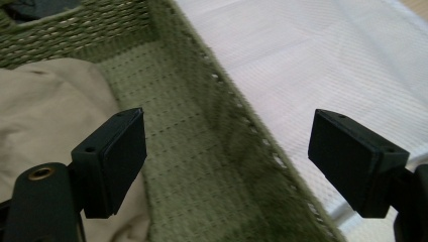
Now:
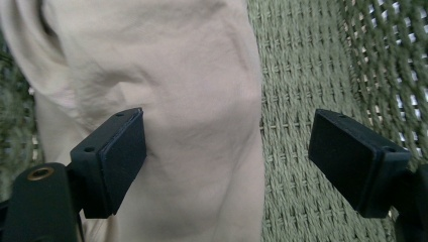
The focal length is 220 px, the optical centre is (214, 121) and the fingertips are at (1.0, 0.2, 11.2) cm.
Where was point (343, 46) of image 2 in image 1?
[179, 75]
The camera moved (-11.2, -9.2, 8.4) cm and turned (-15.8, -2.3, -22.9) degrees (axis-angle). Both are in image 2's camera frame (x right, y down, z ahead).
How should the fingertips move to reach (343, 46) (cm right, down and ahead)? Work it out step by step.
Same point in image 1: (179, 75)
Lens distortion: small
Corrected for the turn = (179, 75) rotated by (15.8, 2.3, 22.9) degrees = (220, -2)
Disparity in x = 220 - 343 = -123 px
Pixels from centre = 220 - 214 = 6 px
Depth = (focal length * move right - pixels from centre * move ahead) / disparity = (220 * (-11.2) - 6 * 8.4) / (-123) = (-2464 - 50.4) / (-123) = -2514.4 / (-123) = 20.4 cm
Right of the camera = (x - centre x) * depth / focal length = (343 - 214) * 20.4 / 220 = 12.0 cm
Down from the camera = (y - centre y) * depth / focal length = (46 - 121) * 20.4 / 220 = -7.0 cm
From the fingertips = (right, down, depth) - fingertips = (12.0, -7.0, 20.4) - (1.0, 0.2, 11.2) = (11.0, -7.2, 9.2) cm
If I closed now, would that point be between the fingertips? no
